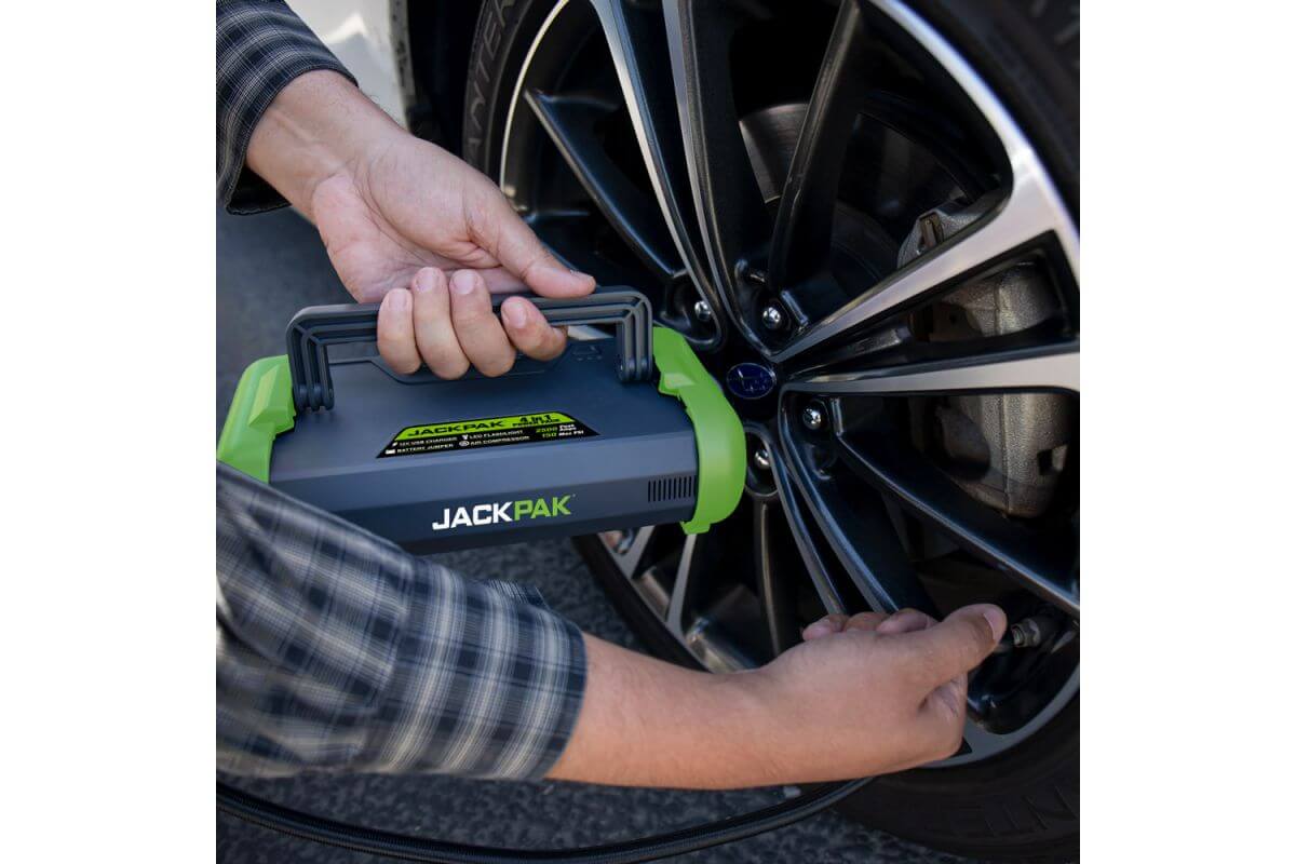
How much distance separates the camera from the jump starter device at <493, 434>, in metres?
Around 0.936 m.
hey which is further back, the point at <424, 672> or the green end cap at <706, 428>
The green end cap at <706, 428> is farther.
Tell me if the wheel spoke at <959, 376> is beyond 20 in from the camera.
yes
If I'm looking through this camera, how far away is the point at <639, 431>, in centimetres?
Somewhere near 94.8 cm.
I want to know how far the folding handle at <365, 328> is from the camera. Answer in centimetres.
It's about 92.7 cm away.
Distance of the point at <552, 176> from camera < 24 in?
no
